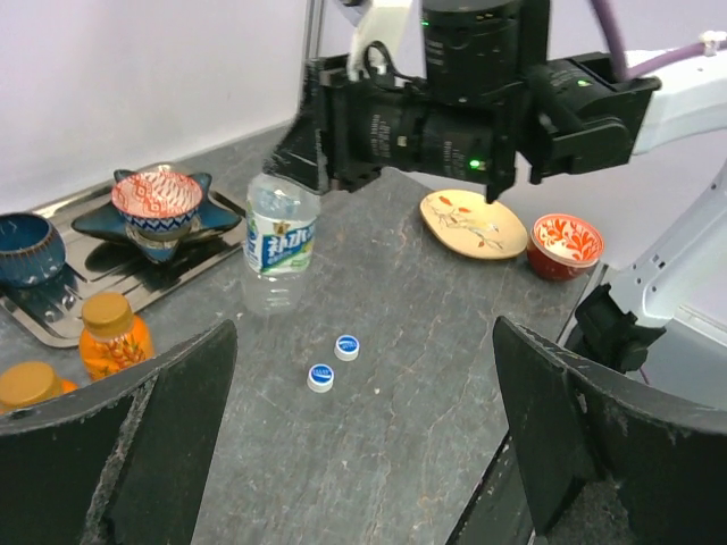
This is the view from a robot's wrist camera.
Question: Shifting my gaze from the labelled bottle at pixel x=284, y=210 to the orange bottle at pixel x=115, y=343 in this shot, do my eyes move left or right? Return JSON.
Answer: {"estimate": "left"}

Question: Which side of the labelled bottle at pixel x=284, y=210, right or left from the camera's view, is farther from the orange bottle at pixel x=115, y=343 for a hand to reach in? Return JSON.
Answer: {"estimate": "right"}

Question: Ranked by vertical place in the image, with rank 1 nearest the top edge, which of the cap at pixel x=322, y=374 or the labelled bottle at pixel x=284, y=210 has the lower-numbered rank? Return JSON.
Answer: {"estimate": "the labelled bottle"}

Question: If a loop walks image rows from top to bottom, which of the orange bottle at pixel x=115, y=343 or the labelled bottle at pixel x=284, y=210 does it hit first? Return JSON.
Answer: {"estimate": "the labelled bottle"}

